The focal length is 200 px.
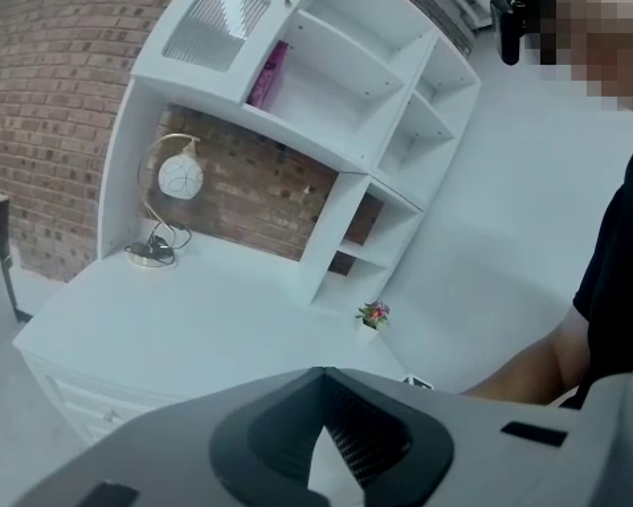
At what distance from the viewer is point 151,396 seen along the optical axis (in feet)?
0.763

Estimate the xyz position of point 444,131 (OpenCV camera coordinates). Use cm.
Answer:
(49.1, -48.4, 63.9)

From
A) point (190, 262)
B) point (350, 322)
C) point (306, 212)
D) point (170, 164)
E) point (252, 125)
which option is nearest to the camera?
point (170, 164)

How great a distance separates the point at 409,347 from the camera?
2.595 feet

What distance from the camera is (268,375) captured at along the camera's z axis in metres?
0.391

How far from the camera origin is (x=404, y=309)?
2.889ft

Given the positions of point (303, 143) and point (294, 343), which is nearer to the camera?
point (294, 343)

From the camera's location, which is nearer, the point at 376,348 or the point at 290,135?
the point at 290,135

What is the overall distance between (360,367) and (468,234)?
0.670 meters

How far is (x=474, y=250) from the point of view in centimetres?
66.4

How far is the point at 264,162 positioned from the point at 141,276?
60.4 centimetres

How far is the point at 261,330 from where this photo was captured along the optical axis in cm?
52.0

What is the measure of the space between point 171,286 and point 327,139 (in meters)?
0.751

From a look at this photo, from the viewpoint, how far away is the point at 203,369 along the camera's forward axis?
1.091ft

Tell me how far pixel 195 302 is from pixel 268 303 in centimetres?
23.3

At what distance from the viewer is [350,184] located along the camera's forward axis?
0.689 meters

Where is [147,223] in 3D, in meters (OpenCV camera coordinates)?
(-0.643, -0.125, 0.635)

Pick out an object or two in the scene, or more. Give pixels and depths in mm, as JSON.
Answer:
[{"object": "round lamp", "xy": [171, 182], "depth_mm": 485}]
